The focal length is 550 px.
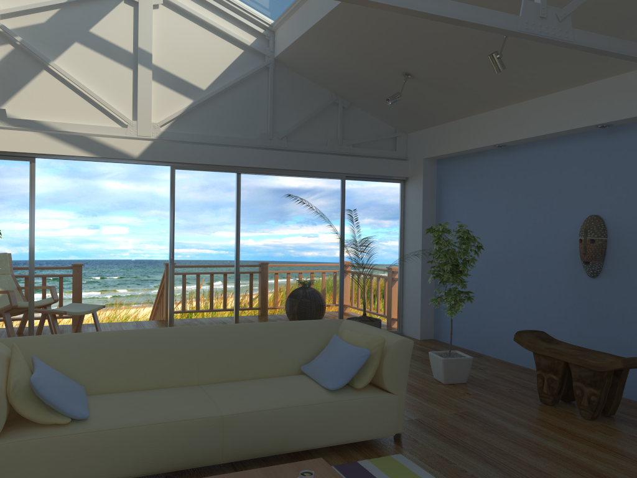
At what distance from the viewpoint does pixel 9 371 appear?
271 centimetres

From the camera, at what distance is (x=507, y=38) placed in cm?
436

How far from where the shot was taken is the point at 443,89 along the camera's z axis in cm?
552

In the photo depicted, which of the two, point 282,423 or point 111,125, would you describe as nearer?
point 282,423

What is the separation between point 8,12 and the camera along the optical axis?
16.9 feet

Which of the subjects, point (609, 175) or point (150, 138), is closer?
point (609, 175)

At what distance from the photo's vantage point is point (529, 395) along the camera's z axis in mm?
4459

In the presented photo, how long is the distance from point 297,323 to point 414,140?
12.1 feet

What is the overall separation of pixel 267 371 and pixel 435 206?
380cm

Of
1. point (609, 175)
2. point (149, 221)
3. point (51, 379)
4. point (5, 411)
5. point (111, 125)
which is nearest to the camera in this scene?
point (5, 411)

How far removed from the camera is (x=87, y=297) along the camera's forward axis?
11618 mm

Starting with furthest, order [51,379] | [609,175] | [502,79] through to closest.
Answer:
[502,79]
[609,175]
[51,379]

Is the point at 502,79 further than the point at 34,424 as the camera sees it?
Yes

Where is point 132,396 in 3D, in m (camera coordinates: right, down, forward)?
(-1.04, 0.88, 3.09)

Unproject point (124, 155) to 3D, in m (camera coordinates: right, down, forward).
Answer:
(-1.96, -0.84, 5.56)

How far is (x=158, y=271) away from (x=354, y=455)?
9.70m

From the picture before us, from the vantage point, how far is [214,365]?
3513mm

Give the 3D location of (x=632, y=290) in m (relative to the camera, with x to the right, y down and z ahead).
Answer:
(2.50, 0.41, 4.38)

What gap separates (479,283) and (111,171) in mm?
8644

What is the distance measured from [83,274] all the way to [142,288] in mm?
1219

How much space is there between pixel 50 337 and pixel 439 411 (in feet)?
8.78

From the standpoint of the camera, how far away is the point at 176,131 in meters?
5.87

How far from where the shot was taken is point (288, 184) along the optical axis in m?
6.37
